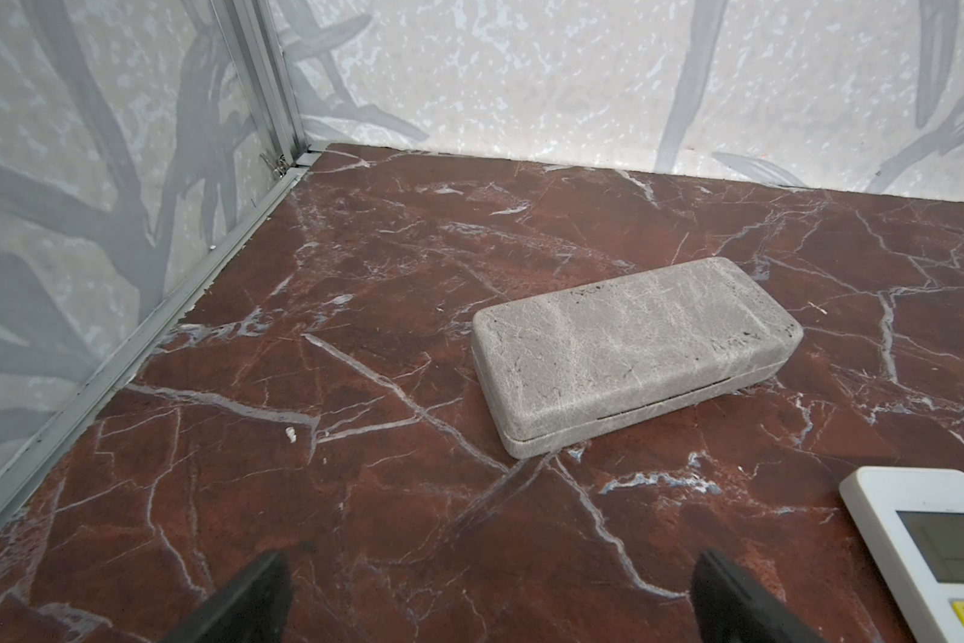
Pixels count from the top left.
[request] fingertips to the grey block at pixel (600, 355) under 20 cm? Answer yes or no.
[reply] Yes
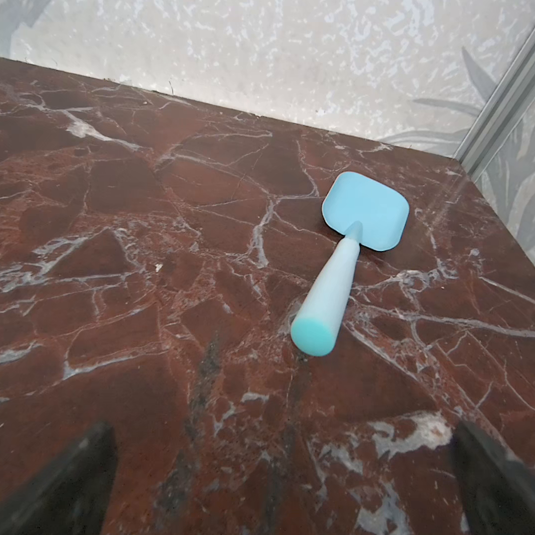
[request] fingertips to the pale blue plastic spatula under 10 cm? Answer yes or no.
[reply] No
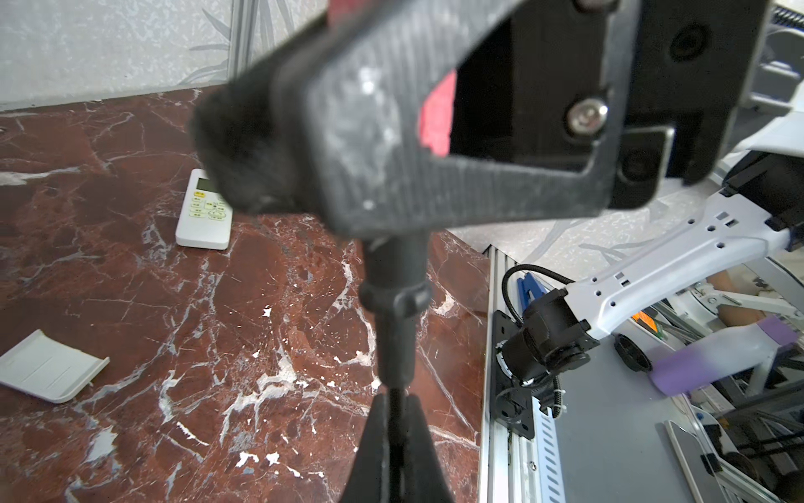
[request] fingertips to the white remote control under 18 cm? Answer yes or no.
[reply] No
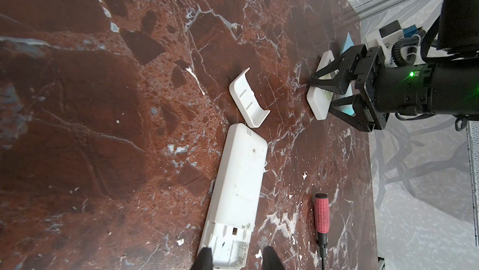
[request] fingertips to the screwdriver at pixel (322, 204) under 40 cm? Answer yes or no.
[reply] Yes
